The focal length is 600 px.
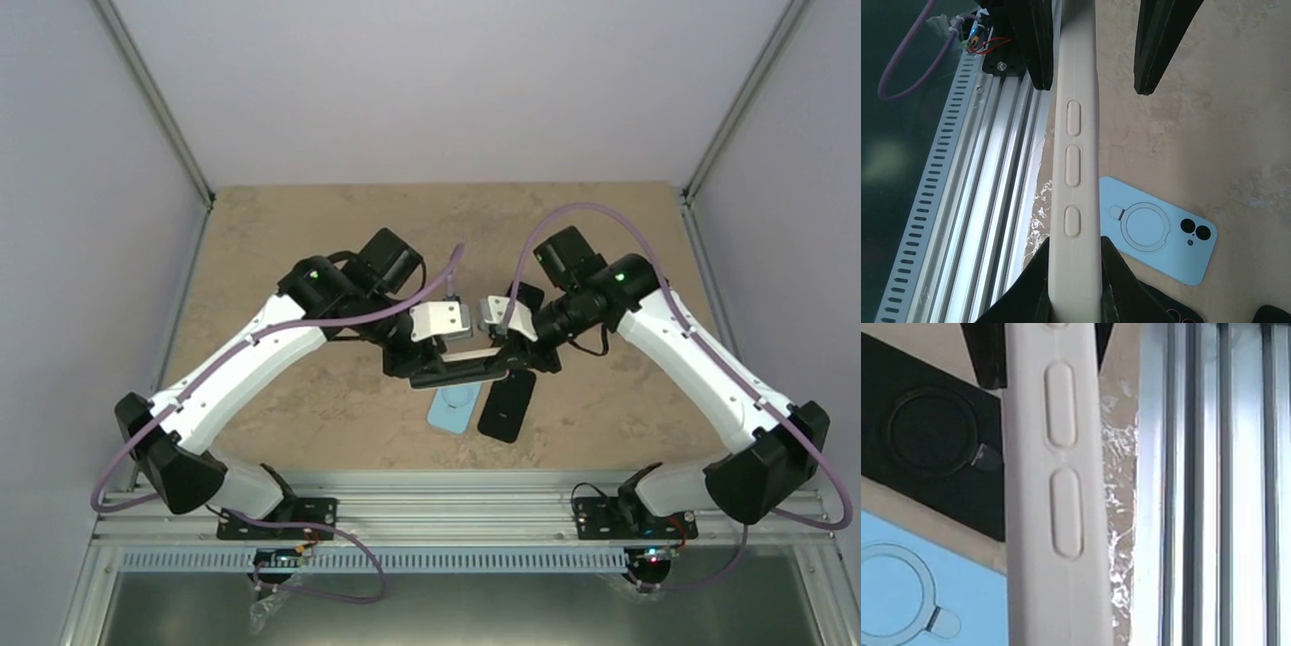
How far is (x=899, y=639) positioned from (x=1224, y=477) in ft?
0.717

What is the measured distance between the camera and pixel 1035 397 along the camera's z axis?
0.257 feet

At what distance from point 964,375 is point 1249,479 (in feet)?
0.619

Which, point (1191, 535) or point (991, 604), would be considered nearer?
point (991, 604)

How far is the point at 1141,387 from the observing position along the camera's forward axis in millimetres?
385

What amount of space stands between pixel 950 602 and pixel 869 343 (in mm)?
159

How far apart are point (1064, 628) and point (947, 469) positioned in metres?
0.273

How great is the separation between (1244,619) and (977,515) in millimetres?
171

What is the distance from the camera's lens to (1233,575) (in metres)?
0.370

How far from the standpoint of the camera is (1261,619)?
0.368 metres

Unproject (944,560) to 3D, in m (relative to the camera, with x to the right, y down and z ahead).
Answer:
(-0.073, 0.042, 0.323)

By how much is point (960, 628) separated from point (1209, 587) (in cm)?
15.1

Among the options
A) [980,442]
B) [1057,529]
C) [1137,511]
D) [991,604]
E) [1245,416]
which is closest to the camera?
[1057,529]

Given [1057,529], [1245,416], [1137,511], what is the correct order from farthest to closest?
[1245,416]
[1137,511]
[1057,529]

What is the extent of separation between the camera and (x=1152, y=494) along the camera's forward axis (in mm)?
372

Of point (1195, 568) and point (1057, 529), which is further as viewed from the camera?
point (1195, 568)

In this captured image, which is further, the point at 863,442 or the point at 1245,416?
the point at 1245,416

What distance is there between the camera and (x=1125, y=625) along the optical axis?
348 millimetres

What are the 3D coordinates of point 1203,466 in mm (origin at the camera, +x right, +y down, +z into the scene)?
(78, -11, 383)

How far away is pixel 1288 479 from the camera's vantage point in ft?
1.284

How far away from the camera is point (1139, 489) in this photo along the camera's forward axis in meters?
0.370

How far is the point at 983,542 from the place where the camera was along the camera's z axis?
1.116 feet

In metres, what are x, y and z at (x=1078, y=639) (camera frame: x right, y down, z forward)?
(0.000, 0.019, 0.073)
